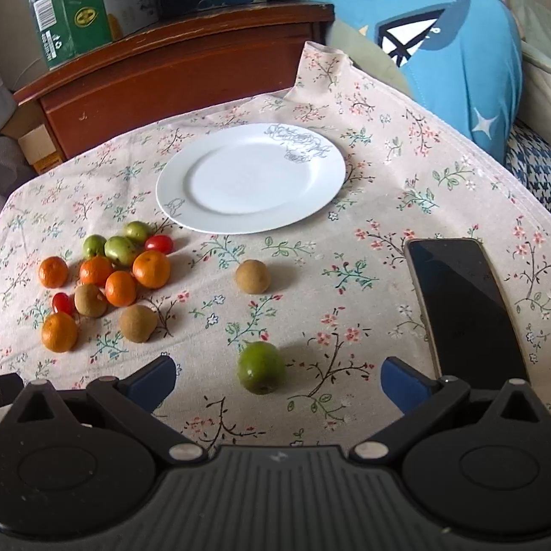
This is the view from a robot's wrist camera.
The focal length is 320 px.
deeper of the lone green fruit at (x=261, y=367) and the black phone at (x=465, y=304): black phone
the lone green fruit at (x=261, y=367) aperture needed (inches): 1.1
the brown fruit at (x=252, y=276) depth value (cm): 22.9
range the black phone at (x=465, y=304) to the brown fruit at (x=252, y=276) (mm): 163
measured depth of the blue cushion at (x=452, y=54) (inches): 7.0
